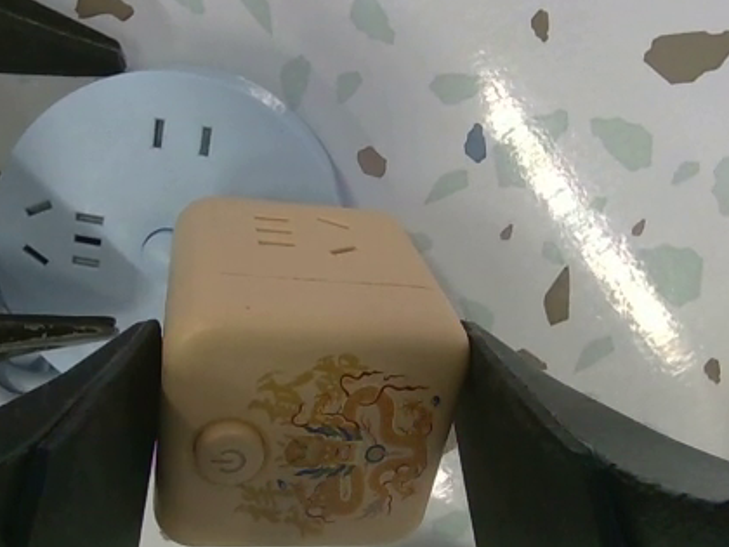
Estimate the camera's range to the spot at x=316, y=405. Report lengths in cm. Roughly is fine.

It's about 12 cm away.

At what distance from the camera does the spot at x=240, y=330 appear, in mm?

About 115 mm from the camera.

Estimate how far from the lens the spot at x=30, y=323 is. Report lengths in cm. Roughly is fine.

Somewhere near 16 cm.

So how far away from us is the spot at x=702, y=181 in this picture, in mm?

Approximately 205 mm.

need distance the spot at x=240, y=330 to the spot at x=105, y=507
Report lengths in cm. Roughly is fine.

Approximately 3 cm.

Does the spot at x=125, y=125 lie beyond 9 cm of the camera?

Yep.

